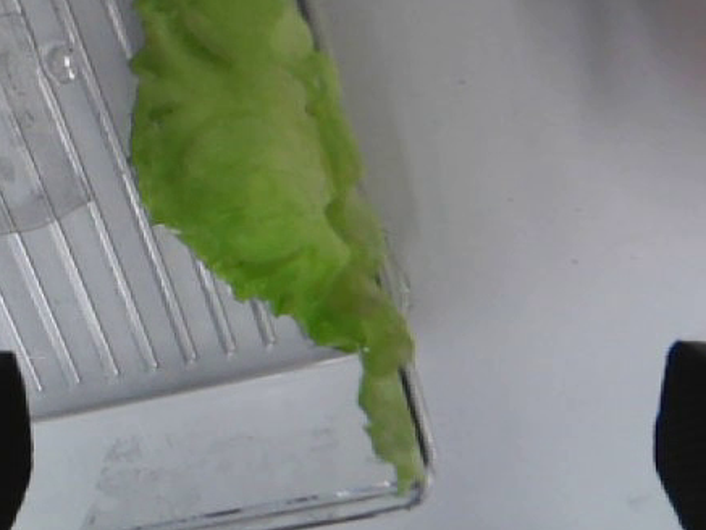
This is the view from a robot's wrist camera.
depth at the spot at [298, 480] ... 7 in.
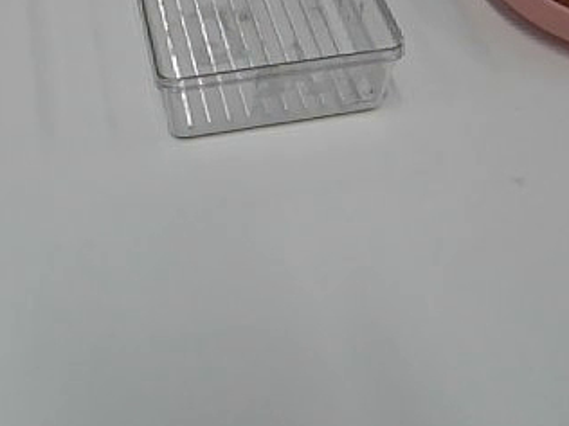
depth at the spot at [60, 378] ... 15 in.
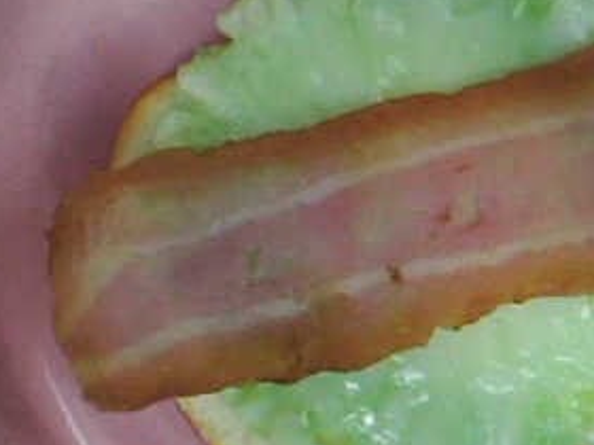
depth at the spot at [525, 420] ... 8 in.
